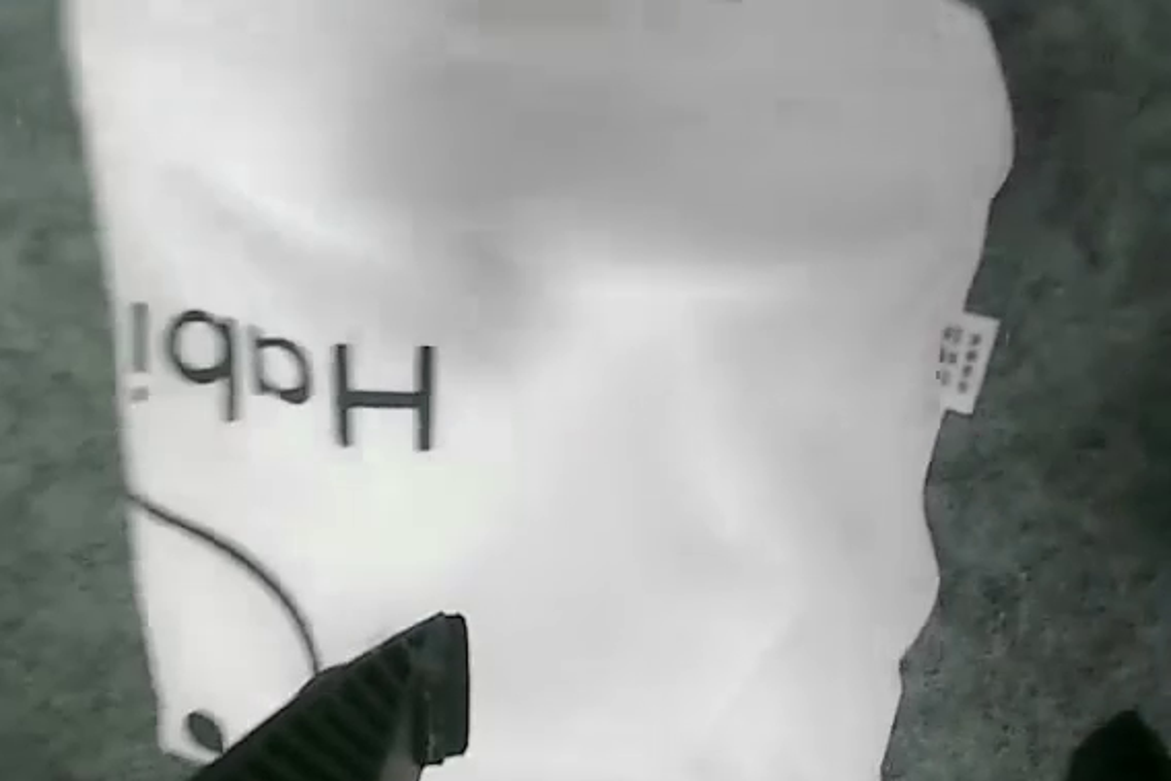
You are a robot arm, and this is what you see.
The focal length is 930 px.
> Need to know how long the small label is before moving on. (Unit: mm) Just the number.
18
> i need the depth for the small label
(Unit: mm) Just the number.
173
